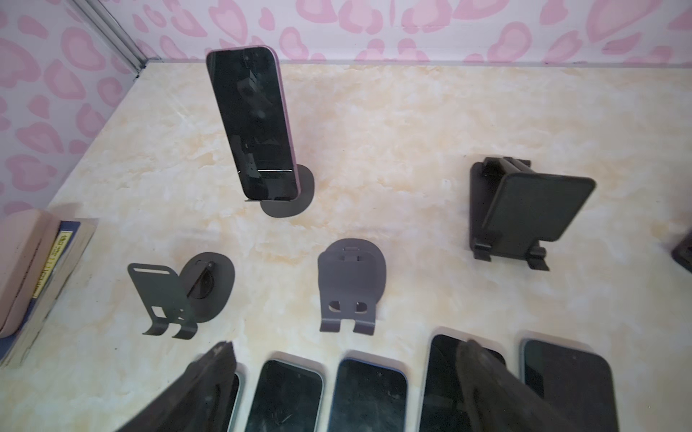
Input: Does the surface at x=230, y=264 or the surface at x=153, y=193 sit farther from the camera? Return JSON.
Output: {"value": "surface at x=153, y=193"}
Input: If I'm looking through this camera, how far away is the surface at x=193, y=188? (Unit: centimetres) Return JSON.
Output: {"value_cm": 38.2}
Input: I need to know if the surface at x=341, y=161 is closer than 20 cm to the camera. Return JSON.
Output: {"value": false}
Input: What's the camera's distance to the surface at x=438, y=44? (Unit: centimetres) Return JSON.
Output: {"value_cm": 41.2}
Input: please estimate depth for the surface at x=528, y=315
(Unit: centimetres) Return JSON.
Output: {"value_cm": 25.0}
